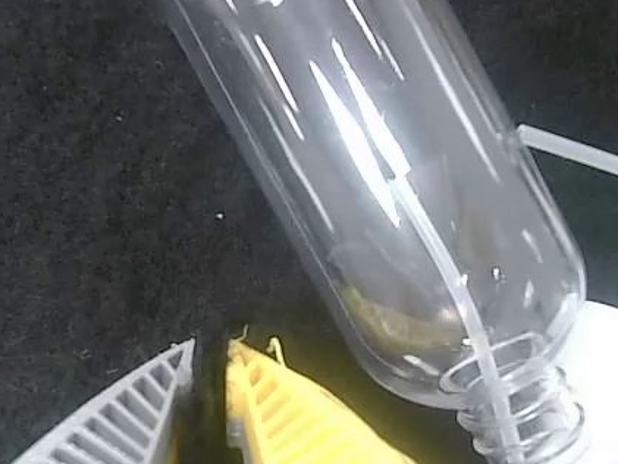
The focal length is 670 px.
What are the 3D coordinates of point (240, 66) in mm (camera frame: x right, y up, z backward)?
(-15, 35, -143)

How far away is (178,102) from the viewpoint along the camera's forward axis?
0.15 meters

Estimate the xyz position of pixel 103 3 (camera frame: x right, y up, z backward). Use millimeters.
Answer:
(-45, 50, -148)

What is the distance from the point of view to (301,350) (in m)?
0.15

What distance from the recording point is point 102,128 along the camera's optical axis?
0.15m

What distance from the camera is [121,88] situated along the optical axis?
0.485ft

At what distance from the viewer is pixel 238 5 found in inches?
5.55

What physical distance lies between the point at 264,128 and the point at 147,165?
2.7cm

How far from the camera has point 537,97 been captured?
147 mm

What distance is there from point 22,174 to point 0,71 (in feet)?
0.08

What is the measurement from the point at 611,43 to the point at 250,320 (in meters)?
0.10

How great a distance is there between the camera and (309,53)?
0.456 feet

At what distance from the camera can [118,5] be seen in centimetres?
14.8

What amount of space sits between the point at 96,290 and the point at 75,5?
0.06 metres

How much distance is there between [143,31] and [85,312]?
0.207ft

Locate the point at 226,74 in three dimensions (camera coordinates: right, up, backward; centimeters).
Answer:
(-1.8, 3.4, -14.5)

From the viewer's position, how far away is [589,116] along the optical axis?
0.15 meters

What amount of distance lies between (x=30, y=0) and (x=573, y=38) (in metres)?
0.12
